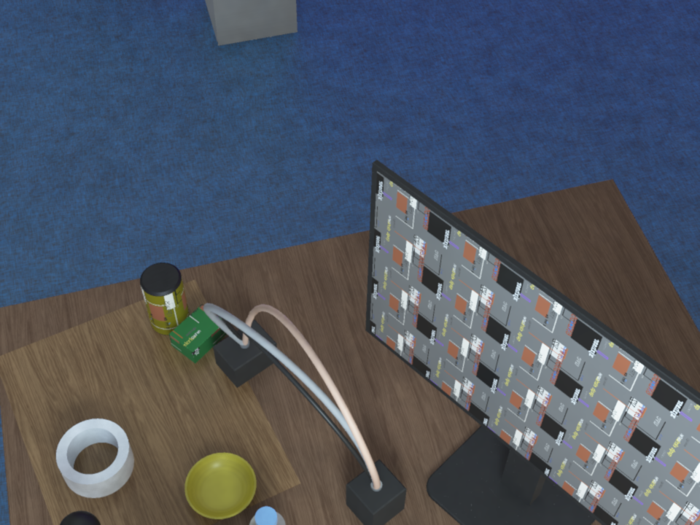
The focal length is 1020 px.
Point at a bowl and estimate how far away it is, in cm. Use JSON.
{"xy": [220, 485], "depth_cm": 154.1}
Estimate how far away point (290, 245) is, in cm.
285.6
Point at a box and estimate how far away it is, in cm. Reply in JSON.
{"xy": [196, 335], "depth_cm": 166.2}
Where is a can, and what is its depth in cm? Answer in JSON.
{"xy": [164, 297], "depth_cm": 161.3}
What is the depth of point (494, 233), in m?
1.84
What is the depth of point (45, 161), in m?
3.03
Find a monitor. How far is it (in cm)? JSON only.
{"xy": [526, 380], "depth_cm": 128.7}
